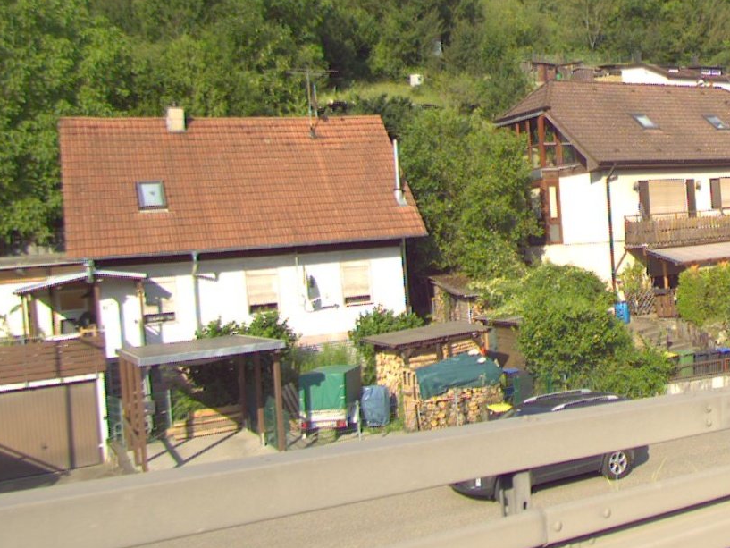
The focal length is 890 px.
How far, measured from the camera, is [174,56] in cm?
3923

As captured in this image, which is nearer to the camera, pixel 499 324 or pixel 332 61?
pixel 499 324

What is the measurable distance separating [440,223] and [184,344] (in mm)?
10963

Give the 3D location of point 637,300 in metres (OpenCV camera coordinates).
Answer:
(9.99, 0.98, 31.62)

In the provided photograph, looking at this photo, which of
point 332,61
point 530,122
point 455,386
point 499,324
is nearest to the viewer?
point 455,386

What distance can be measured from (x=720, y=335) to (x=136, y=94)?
2478 centimetres

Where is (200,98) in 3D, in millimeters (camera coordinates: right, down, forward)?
(-6599, -6994, 38689)

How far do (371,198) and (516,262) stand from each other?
544cm

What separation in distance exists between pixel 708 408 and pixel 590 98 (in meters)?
15.4

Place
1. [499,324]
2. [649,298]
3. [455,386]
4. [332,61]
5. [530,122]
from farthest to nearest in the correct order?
[332,61]
[530,122]
[649,298]
[499,324]
[455,386]

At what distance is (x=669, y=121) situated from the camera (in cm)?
3515

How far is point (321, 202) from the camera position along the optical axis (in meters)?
30.0

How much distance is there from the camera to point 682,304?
2932 centimetres

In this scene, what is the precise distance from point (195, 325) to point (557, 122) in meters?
15.0

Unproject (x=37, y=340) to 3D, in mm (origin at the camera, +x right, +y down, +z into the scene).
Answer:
(-9901, 1958, 30388)

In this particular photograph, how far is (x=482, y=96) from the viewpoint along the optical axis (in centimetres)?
6577

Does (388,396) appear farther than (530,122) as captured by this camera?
No

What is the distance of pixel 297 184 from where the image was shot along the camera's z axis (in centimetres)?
3046

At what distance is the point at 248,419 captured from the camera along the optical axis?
2533cm

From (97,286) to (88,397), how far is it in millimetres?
3629

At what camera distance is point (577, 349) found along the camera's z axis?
75.5 feet

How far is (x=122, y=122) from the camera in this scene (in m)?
31.4

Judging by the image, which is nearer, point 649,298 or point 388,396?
point 388,396
